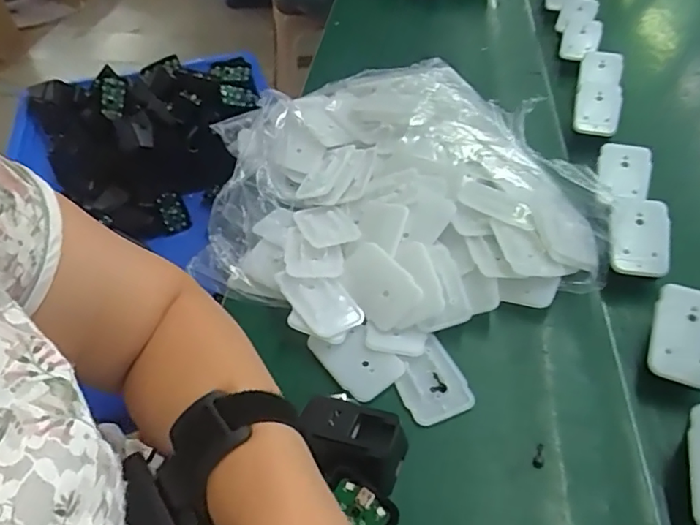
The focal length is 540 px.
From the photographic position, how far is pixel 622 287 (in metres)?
0.418

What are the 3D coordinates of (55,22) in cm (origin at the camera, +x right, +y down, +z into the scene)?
(-113.3, -92.7, 212.5)

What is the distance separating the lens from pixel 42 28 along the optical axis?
2.125 metres

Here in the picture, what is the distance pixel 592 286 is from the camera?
0.401 m

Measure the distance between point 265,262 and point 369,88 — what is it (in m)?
0.220

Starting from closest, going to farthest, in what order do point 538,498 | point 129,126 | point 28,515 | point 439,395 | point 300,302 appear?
point 28,515 < point 538,498 < point 439,395 < point 300,302 < point 129,126

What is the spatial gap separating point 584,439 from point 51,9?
2.511 meters

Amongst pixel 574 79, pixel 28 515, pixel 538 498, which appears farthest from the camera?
pixel 574 79

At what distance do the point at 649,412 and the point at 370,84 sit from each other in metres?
0.386

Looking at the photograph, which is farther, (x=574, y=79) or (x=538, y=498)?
(x=574, y=79)

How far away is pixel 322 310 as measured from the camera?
402mm

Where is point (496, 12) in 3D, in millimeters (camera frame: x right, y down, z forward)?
(202, -345, 743)

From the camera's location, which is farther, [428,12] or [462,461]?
[428,12]

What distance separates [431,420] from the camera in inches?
14.01

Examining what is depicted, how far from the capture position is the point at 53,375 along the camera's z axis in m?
0.198

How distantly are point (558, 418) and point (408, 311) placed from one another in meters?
0.123

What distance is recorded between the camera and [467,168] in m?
0.478

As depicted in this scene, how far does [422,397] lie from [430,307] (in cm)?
6.5

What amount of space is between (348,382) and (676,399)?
0.719ft

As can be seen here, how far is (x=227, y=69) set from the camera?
0.897m

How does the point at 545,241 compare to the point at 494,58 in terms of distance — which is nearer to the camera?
the point at 545,241

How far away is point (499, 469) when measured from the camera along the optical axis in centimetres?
33.1

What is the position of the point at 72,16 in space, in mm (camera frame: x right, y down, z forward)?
(-1076, -953, 2132)
